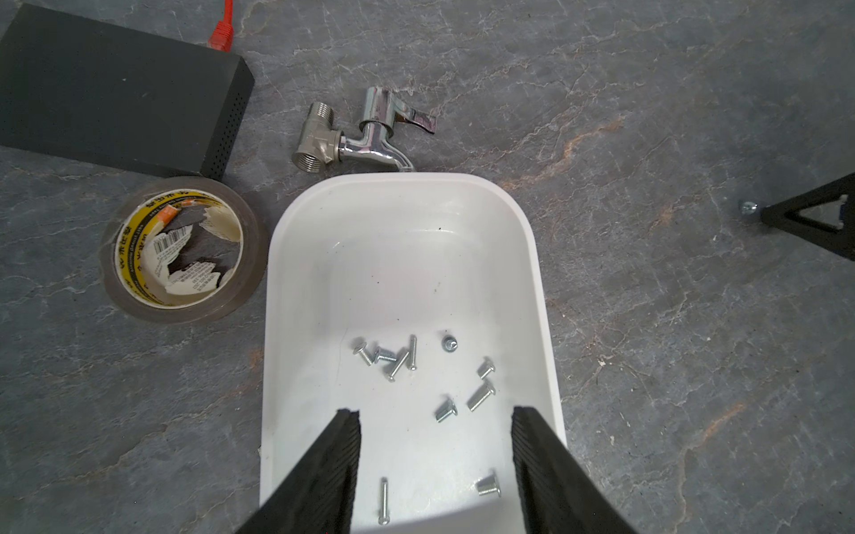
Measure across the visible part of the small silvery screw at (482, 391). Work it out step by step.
Physical size ≈ 2.4 cm
Opposite edges: (467, 404), (492, 384)
Size in the image = √((492 − 467)² + (404 − 384)²) = 32 px
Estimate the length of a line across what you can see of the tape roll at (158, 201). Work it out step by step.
Physical size ≈ 9.8 cm
Opposite edges: (183, 176), (183, 322)
Size in the image = 322 − 176 = 146 px
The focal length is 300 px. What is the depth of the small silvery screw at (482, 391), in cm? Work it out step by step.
Distance = focal length × physical size / size in the image = 300 × 2.4 / 32 = 22.5 cm
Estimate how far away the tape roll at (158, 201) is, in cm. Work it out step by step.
Distance = focal length × physical size / size in the image = 300 × 9.8 / 146 = 20.1 cm
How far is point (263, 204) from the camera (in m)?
0.241
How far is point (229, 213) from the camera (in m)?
0.219
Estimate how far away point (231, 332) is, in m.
0.217
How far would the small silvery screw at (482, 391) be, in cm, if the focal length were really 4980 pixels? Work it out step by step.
Distance = focal length × physical size / size in the image = 4980 × 2.4 / 32 = 373.5 cm
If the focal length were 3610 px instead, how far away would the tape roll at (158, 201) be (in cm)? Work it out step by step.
Distance = focal length × physical size / size in the image = 3610 × 9.8 / 146 = 242.3 cm
